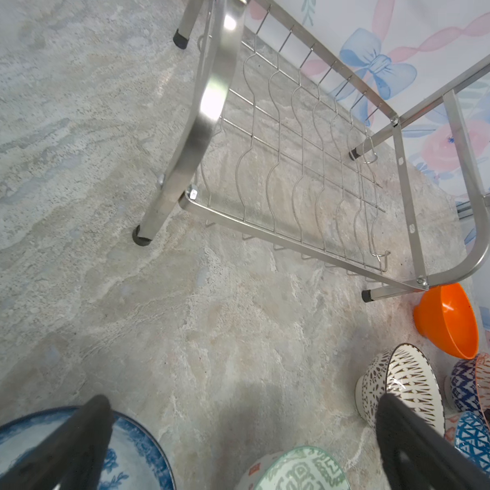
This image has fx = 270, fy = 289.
distance, fingertips to the blue floral bowl at x=132, y=464 ... 5.6 inches
